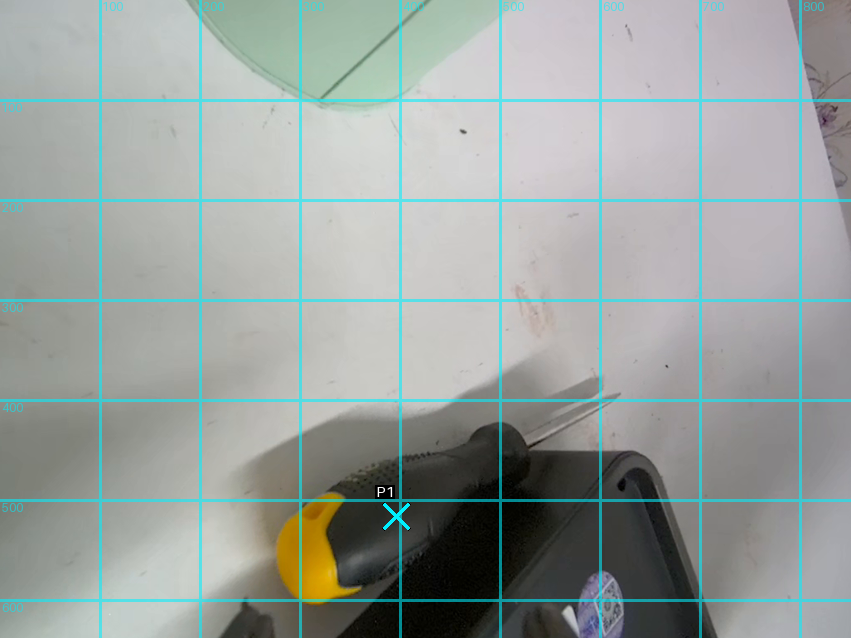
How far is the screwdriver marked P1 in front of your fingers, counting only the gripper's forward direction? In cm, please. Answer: 4.6 cm
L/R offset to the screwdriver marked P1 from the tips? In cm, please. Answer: 0.2 cm to the left
